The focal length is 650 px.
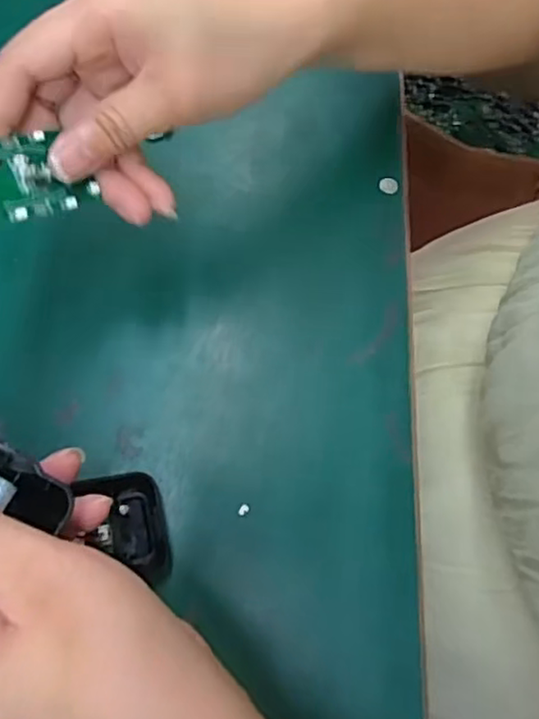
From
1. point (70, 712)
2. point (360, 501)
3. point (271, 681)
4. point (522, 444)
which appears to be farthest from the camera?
point (360, 501)

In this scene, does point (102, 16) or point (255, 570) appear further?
point (255, 570)

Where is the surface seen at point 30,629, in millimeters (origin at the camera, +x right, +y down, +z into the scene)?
(-63, 68, 180)

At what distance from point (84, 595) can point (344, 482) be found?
0.16 meters

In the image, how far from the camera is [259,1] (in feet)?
0.70

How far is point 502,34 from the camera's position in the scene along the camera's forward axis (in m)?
0.29

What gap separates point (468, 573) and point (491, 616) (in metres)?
0.02

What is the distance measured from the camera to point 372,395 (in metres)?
0.32

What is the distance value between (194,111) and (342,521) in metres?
0.19

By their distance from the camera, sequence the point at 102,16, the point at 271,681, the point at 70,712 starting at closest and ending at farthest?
the point at 70,712 < the point at 102,16 < the point at 271,681

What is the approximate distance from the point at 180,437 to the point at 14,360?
10.2 centimetres

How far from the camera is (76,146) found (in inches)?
8.84

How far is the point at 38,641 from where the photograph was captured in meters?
0.18

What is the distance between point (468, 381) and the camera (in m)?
0.33

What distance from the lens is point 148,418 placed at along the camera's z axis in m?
0.31

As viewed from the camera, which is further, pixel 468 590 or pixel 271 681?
pixel 468 590

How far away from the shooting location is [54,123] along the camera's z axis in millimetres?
237

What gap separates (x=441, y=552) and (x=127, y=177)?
219 mm

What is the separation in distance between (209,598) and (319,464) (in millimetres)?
76

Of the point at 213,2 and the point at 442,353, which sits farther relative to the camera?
the point at 442,353

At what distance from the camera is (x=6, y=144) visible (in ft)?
0.72

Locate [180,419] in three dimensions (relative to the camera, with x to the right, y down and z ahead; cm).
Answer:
(-4.4, 2.5, 31.3)

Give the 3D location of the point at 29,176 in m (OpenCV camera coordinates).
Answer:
(-0.087, -0.067, 0.221)
